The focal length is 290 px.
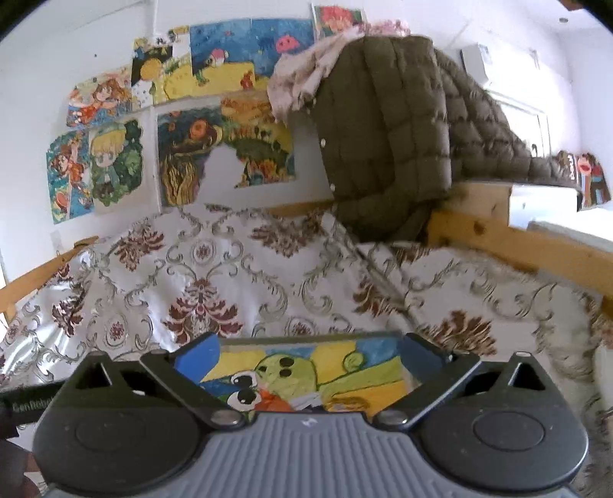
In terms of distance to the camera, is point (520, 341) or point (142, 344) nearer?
point (520, 341)

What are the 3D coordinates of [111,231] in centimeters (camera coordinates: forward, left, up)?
(92.9, 79.1, 14.0)

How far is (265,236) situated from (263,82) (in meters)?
0.681

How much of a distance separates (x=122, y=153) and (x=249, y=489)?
1197mm

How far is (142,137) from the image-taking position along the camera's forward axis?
0.871 metres

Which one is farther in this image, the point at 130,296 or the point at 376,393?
the point at 130,296

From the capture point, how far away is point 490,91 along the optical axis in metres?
1.082

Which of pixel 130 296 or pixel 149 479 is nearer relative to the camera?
pixel 149 479

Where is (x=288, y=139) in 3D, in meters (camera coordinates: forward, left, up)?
(1.015, 0.083, 0.489)

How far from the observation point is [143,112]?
2.760ft

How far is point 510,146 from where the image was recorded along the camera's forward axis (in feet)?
1.917

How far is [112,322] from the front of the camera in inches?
18.85

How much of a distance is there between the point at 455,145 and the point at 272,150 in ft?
2.192

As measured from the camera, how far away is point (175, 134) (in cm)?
90.5

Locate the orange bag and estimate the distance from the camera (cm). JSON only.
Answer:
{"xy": [274, 402], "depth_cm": 32.5}

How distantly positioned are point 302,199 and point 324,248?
1.470ft

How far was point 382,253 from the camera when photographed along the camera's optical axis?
2.102ft

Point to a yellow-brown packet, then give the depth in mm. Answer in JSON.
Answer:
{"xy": [346, 403], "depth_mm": 347}

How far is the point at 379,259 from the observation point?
2.080ft
